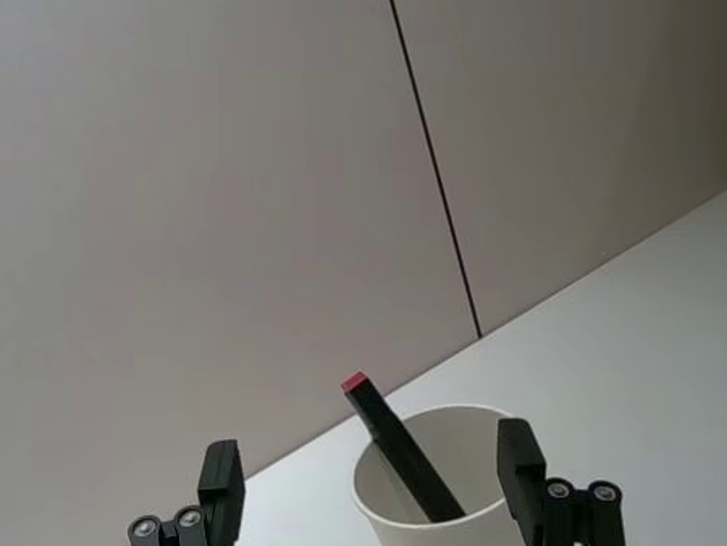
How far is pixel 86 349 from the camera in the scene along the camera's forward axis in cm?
44.7

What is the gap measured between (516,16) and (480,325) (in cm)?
29.4

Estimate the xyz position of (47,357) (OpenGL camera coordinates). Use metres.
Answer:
(-0.218, -0.059, -0.434)

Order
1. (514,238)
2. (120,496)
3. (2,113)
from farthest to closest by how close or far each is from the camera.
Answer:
(514,238)
(120,496)
(2,113)

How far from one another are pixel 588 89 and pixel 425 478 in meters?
0.478

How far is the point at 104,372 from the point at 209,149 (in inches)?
7.05

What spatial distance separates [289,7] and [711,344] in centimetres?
42.8

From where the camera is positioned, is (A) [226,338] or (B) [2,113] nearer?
(B) [2,113]

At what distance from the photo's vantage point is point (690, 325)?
551 mm

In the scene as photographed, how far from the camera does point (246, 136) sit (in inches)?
18.89

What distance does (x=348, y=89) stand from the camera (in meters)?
0.516

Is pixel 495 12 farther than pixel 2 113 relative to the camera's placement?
Yes

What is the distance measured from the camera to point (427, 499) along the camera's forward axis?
31.6 cm

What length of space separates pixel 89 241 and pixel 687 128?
0.646 metres

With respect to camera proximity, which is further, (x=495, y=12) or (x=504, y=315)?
(x=504, y=315)

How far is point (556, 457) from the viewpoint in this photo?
0.449m

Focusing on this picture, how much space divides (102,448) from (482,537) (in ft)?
1.013

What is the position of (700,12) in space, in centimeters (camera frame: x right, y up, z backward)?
(37.5, 29.0, -70.0)

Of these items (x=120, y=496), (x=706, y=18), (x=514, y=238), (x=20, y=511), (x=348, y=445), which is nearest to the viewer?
(x=20, y=511)

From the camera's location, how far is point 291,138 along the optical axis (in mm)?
498

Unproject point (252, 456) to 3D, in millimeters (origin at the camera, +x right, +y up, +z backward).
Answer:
(-91, -150, -528)

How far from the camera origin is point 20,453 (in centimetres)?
43.6

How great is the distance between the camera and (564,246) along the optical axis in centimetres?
66.6
